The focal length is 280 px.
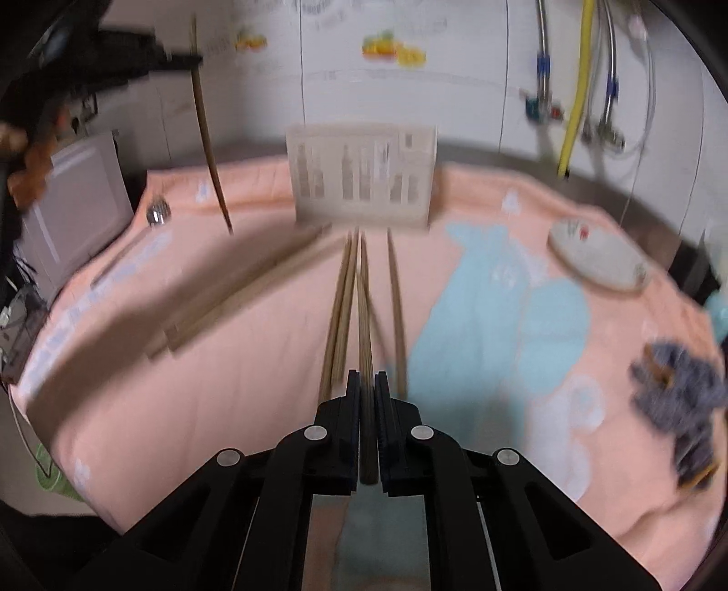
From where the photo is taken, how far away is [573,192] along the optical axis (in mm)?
359

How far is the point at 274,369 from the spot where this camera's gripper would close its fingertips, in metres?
0.102

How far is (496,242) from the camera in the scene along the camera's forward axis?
0.355m

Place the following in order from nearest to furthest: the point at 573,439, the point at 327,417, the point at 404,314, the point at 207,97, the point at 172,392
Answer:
the point at 327,417 < the point at 573,439 < the point at 172,392 < the point at 404,314 < the point at 207,97

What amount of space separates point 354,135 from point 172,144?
0.449m

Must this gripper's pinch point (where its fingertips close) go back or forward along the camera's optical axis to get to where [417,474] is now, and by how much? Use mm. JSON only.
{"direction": "back", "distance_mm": 67}

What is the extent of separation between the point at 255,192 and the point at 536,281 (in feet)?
1.481

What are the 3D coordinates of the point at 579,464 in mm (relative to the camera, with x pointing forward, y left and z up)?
(131, -154, -111)

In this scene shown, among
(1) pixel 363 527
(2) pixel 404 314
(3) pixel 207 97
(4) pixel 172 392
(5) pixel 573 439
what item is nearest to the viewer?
(1) pixel 363 527

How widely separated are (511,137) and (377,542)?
533mm

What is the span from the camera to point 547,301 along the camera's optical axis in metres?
0.261

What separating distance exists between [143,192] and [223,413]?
24.18 inches

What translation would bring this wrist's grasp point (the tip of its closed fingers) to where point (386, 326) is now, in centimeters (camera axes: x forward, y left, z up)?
(10.9, -1.8, 2.2)

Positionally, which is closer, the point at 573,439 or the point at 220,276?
the point at 573,439

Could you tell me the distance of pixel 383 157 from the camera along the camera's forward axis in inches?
11.77

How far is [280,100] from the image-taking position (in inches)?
14.37

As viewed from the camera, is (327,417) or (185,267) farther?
(185,267)

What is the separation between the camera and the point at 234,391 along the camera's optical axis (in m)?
0.188

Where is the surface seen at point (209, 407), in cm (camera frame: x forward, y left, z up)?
(17.6, 11.3, -7.2)

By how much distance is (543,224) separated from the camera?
15.04 inches

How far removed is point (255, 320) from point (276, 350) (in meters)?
0.045

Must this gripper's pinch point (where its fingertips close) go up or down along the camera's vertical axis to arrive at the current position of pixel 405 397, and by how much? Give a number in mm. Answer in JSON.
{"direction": "down", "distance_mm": 24}

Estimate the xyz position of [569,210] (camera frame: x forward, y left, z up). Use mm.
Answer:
(358, -350, 167)

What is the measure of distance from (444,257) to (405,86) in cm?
28.8

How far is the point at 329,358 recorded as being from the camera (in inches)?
8.32

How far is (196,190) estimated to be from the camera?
0.450 meters
